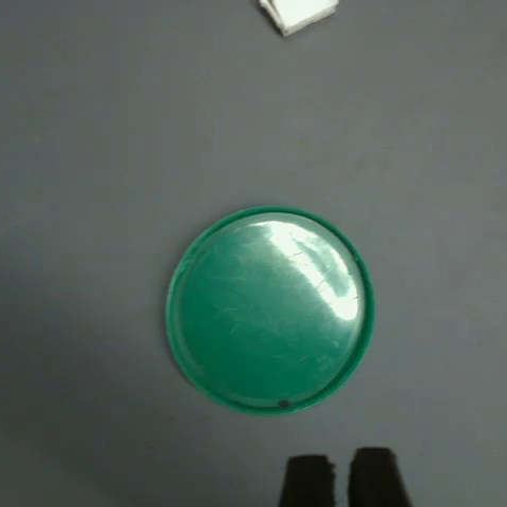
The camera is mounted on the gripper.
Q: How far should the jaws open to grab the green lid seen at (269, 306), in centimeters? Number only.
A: 9
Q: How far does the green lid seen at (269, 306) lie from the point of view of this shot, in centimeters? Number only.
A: 28
